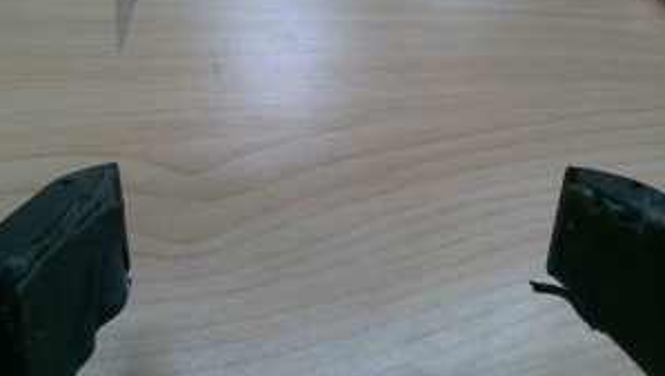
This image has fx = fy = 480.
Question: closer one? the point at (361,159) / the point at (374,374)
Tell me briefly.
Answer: The point at (374,374) is the nearer one.

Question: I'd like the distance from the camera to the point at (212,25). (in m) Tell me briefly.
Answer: The point at (212,25) sits about 0.195 m away.

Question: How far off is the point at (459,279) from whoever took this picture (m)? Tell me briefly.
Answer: 0.140 m.

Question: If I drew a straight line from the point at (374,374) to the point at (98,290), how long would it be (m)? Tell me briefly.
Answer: The distance is about 0.068 m.

